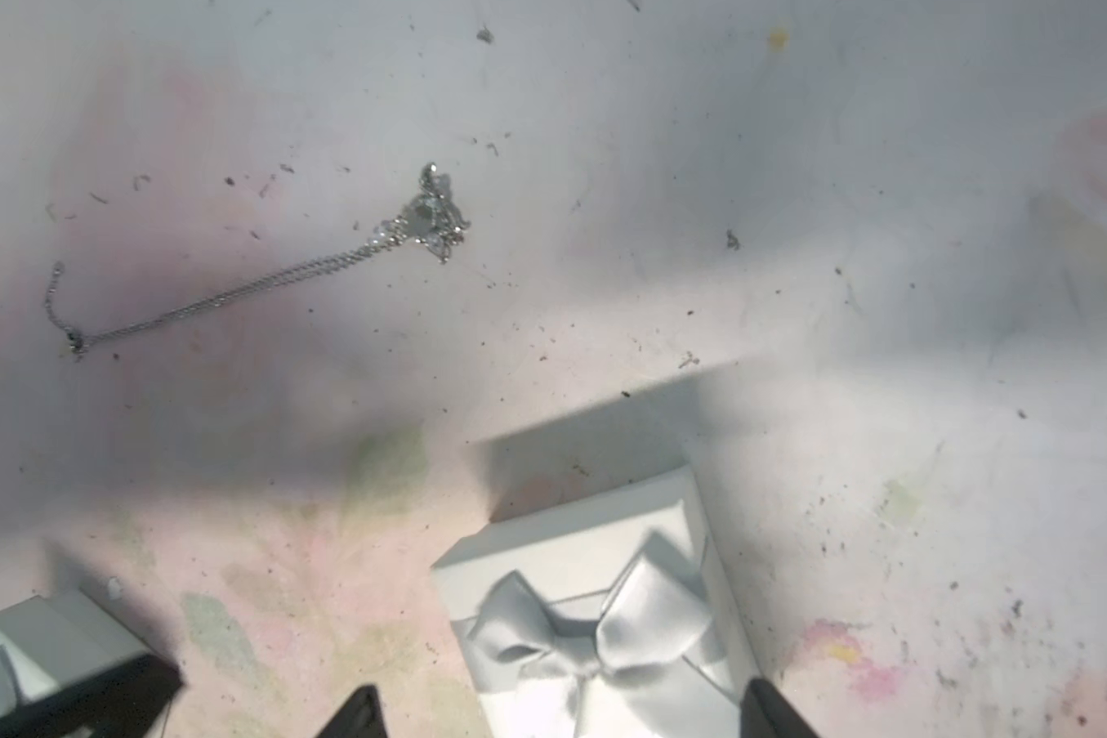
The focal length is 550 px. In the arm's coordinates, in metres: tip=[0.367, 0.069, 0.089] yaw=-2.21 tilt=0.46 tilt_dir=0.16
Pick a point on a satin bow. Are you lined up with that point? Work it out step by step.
Satin bow: pixel (626, 650)
Going straight down, the gripper lands at: (606, 597)
Offset right in the image: about 0.005 m
Offset up in the image: about -0.011 m
Image right, in the arm's axes = (cos(yaw), sin(yaw)) = (cos(-2.21), sin(-2.21)) = (-0.597, -0.803)
Image up, in the arm's axes = (-sin(yaw), cos(yaw)) = (0.803, -0.597)
Move = offset right * image right + offset up * image up = 0.005 * (-0.597, -0.803) + (-0.011) * (0.803, -0.597) = (-0.012, 0.003) m
Target = tip + move = (0.367, 0.069) + (-0.012, 0.003) = (0.355, 0.072) m
Distance to move = sqrt((-0.012)^2 + 0.003^2) = 0.012 m
Lined up (within 0.02 m)? 0.012 < 0.02, so yes
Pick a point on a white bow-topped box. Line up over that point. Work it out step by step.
White bow-topped box: pixel (587, 596)
Going straight down, the gripper lands at: (606, 597)
Offset right in the image: about -0.006 m
Offset up in the image: about -0.002 m
Image right, in the arm's axes = (cos(yaw), sin(yaw)) = (cos(-2.21), sin(-2.21)) = (-0.597, -0.803)
Image up, in the arm's axes = (-sin(yaw), cos(yaw)) = (0.803, -0.597)
Move = offset right * image right + offset up * image up = -0.006 * (-0.597, -0.803) + (-0.002) * (0.803, -0.597) = (0.002, 0.006) m
Target = tip + move = (0.367, 0.069) + (0.002, 0.006) = (0.369, 0.075) m
Distance to move = sqrt(0.002^2 + 0.006^2) = 0.006 m
Lined up to begin with (within 0.02 m)? 0.006 < 0.02, so yes
